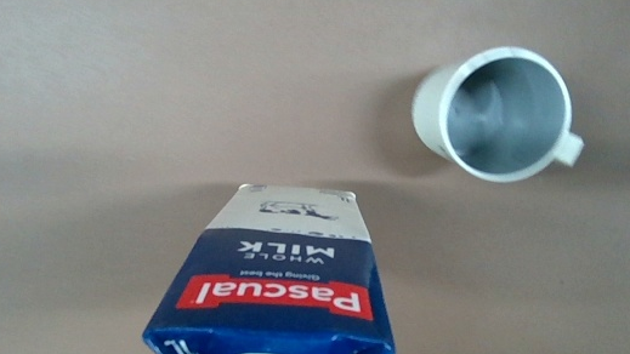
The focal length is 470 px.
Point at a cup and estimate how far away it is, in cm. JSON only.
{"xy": [492, 112], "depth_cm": 38.3}
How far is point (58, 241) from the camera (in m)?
0.42
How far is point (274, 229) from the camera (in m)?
0.21
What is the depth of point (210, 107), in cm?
38.8
